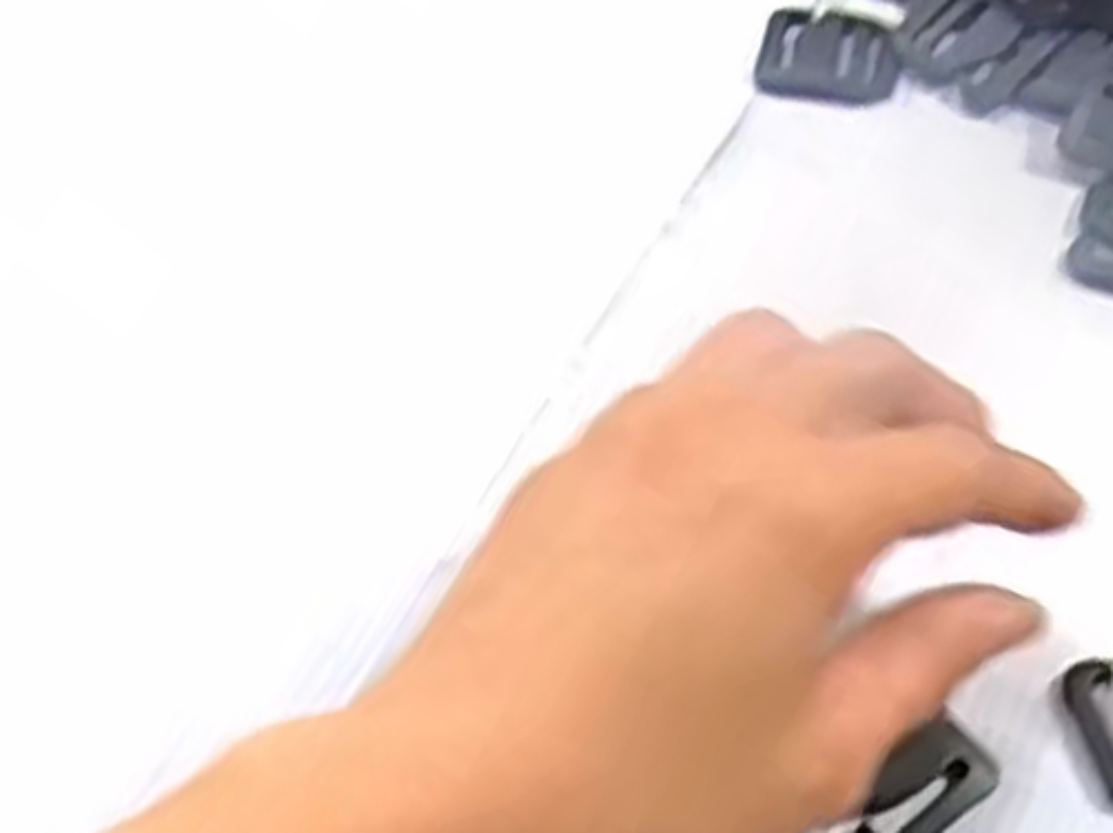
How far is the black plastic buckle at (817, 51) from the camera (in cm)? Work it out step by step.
Endpoints: (759, 50), (900, 65)
Physical span ≈ 3.6 cm
Apparent span = √((900 − 759)² + (65 − 50)²) = 142 px
Focal length ≈ 1630 px
Depth = focal length × physical span ÷ apparent span = 1630 × 3.6 ÷ 142 = 41.3 cm
